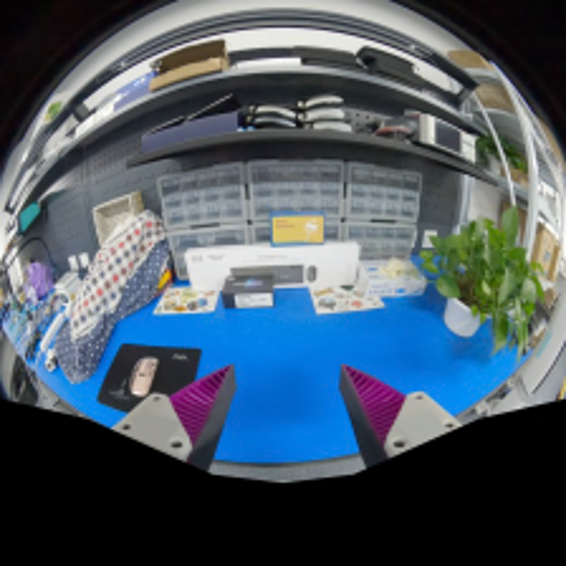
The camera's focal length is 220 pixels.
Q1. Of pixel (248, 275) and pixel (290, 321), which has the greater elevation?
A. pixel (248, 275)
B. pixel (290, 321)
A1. A

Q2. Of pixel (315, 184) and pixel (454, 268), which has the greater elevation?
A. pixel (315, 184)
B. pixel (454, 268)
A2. A

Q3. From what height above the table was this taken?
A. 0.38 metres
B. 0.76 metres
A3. A

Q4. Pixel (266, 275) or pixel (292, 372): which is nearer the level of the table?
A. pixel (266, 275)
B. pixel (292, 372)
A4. B

